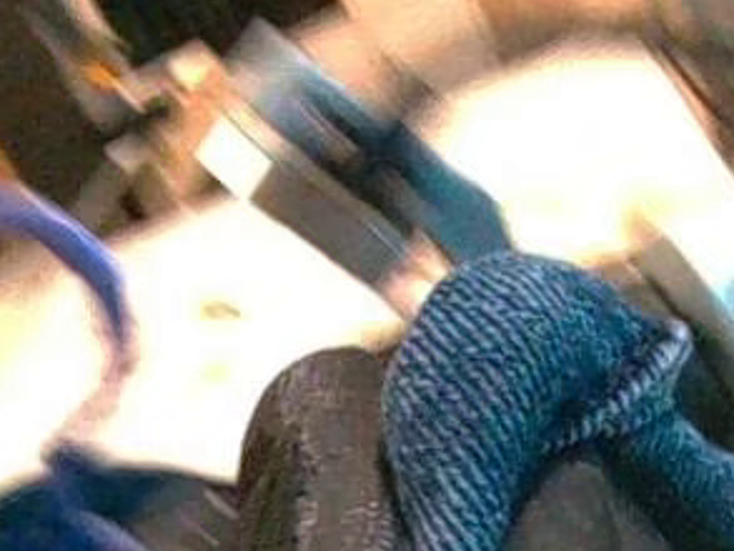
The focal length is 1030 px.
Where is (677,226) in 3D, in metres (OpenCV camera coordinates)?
(0.061, -0.009, 0.204)

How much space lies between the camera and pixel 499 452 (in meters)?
0.069

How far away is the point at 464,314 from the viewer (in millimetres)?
75

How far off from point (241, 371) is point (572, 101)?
1.296ft

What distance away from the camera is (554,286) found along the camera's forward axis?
3.05 inches

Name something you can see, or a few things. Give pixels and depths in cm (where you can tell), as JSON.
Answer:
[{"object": "hanger hook", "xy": [76, 251]}, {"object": "denim garment", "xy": [522, 399], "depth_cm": 7.2}]

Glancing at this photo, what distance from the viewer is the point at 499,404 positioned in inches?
2.79

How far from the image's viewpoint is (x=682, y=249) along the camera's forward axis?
20.2 centimetres

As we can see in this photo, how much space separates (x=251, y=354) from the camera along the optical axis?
2.123ft

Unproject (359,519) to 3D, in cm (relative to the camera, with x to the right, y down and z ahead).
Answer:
(0.0, 1.6, 6.6)

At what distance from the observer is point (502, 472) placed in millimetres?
69

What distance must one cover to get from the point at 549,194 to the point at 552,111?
20.4 cm

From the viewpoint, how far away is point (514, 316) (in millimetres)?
75

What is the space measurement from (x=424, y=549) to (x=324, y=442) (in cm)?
1.2
